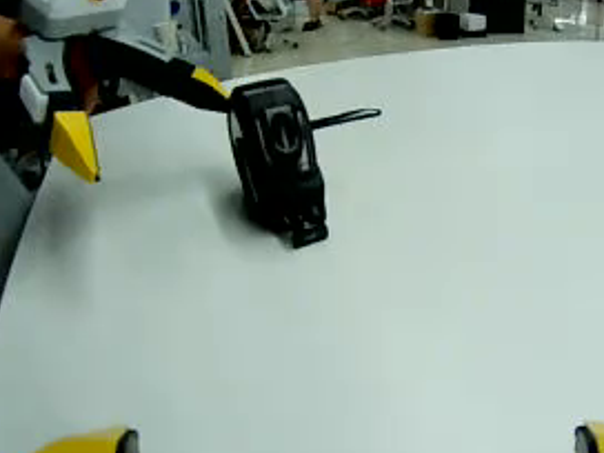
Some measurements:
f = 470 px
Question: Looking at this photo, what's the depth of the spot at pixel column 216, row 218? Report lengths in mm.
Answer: 328

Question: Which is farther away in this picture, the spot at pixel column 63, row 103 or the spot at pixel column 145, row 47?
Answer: spot at pixel column 145, row 47

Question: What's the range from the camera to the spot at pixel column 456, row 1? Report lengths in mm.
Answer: 4188

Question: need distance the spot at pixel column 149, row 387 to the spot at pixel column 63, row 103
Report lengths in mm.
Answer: 181

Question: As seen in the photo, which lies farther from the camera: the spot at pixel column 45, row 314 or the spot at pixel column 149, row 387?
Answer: spot at pixel column 45, row 314

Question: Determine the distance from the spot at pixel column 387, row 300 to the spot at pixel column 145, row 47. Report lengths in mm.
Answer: 274

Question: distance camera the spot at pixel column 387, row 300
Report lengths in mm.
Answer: 236

